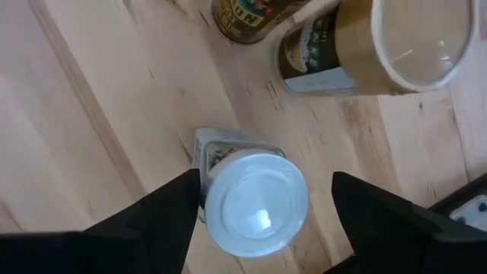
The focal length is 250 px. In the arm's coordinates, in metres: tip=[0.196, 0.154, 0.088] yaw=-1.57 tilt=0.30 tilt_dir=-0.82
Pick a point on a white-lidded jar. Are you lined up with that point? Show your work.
White-lidded jar: at (254, 189)
Where the gripper would land: (268, 180)
Error right in the picture: about -0.008 m
Error up in the picture: about -0.001 m
Picture right, in the arm's axes = (cos(yaw), sin(yaw)) = (cos(-1.57), sin(-1.57)) = (0.001, -1.000)
Picture up, in the arm's axes = (-sin(yaw), cos(yaw)) = (1.000, 0.001)
Move = error right * picture right + error up * picture up = -0.008 * (0.001, -1.000) + (-0.001) * (1.000, 0.001) = (-0.001, 0.008) m
New position = tip + move = (0.196, 0.154) + (-0.001, 0.008) = (0.195, 0.162) m
Length of the move = sqrt((-0.001)^2 + 0.008^2) = 0.008 m
Lined up (within 0.02 m)? 0.008 < 0.02, so yes
